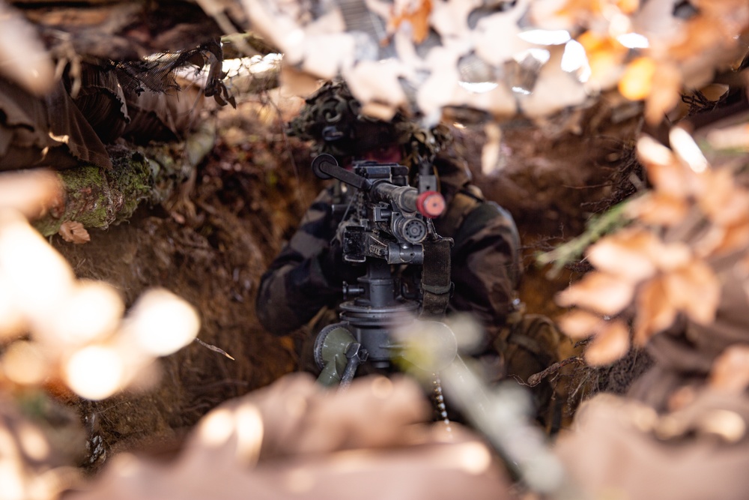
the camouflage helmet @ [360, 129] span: 0.30 m
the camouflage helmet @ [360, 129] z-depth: 1.85 m
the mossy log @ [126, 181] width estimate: 0.12 m
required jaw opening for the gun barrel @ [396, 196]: 0.03 m
